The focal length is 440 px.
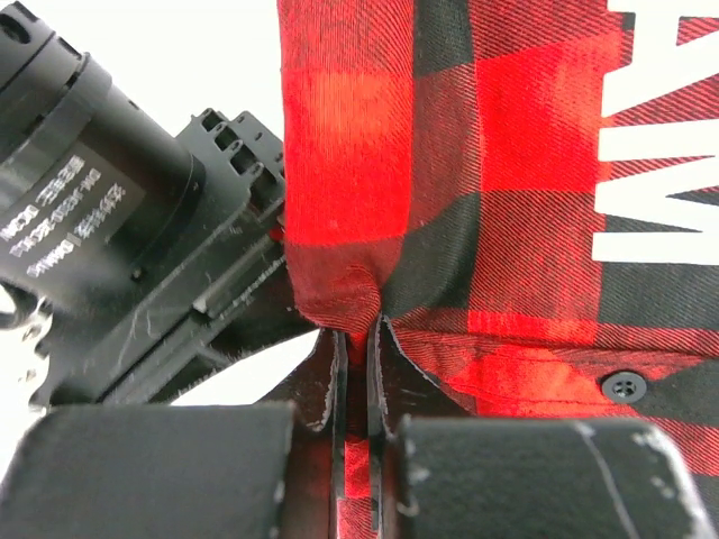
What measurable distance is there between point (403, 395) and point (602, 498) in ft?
0.173

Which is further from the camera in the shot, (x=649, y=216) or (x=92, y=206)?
(x=649, y=216)

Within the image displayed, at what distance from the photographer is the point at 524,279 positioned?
0.445 ft

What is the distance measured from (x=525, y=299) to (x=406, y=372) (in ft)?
0.200

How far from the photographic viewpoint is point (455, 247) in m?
0.138

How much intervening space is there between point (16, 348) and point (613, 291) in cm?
17.3

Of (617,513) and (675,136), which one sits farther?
(675,136)

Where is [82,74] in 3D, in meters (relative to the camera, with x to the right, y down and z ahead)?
(-0.063, -0.044, 0.097)

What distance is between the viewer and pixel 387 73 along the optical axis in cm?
12.2

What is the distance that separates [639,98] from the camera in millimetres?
114

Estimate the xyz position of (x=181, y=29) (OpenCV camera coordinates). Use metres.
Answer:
(-0.087, -0.114, 0.206)

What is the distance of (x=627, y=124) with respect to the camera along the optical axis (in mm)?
116

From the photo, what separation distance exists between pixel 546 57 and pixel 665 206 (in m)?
0.052

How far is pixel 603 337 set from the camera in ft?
0.438

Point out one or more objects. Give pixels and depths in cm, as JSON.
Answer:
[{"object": "flannel shirt", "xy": [507, 168], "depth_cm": 13.0}, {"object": "small black button", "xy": [624, 386], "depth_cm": 13.6}]

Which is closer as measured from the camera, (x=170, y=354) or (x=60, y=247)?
(x=60, y=247)

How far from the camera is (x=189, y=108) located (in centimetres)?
21.7

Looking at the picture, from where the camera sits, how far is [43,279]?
104 mm
